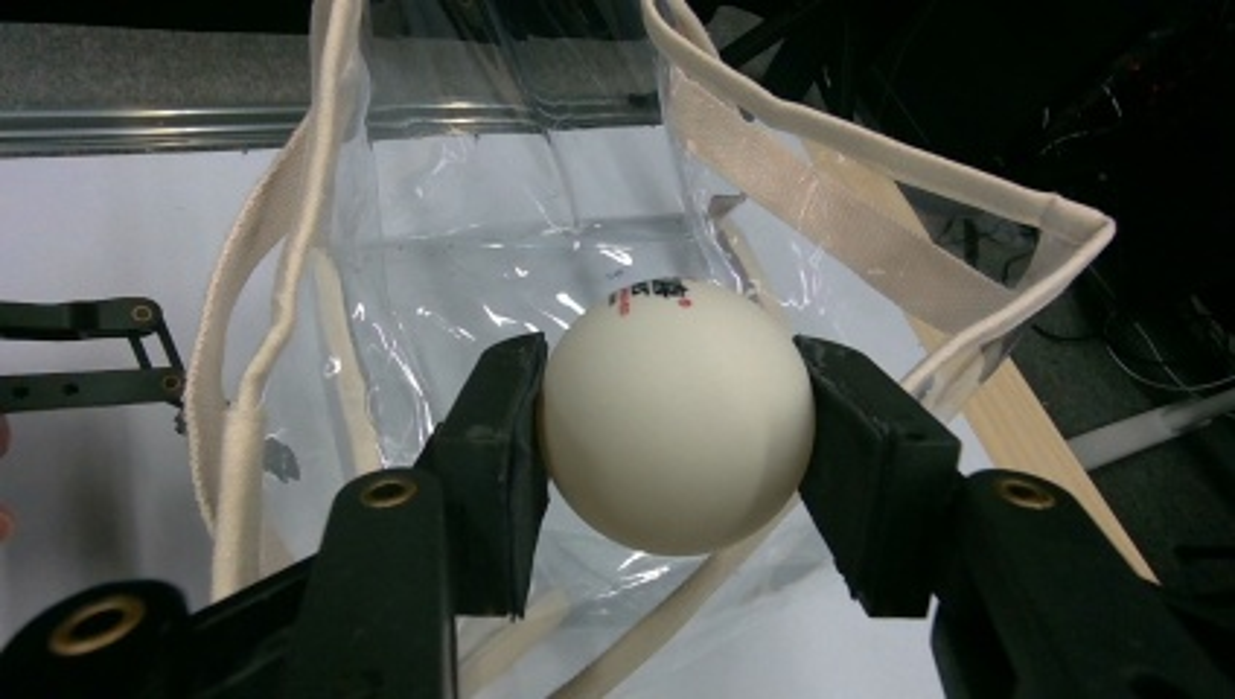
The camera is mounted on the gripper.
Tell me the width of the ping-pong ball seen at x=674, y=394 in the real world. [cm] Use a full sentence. The estimated width of the ping-pong ball seen at x=674, y=394 is 3.7 cm.
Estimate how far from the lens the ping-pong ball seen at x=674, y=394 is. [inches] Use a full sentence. The range from the camera to the ping-pong ball seen at x=674, y=394 is 3.2 in.
